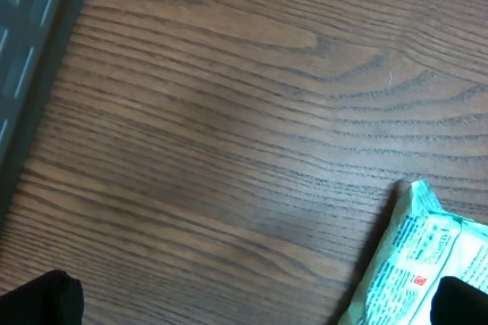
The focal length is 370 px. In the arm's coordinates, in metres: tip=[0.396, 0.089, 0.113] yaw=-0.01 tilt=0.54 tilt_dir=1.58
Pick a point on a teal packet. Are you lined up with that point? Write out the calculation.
Teal packet: pixel (437, 246)
Where the gripper would land: (254, 237)
Error right in the image ≈ 0.091 m
Error up in the image ≈ 0.000 m
Image right, in the arm's axes = (cos(yaw), sin(yaw)) = (cos(-0.01), sin(-0.01)) = (1.000, -0.010)
Image up, in the arm's axes = (-sin(yaw), cos(yaw)) = (0.010, 1.000)
Move = error right · image right + error up · image up = 0.091 · (1.000, -0.010) + 0.000 · (0.010, 1.000) = (0.091, -0.001) m
Goal = tip + move = (0.396, 0.089) + (0.091, -0.001) = (0.487, 0.088) m
Distance to move = √(0.091² + (-0.001)²) = 0.091 m
Lined up (within 0.02 m)? 0.091 ≥ 0.02, so no
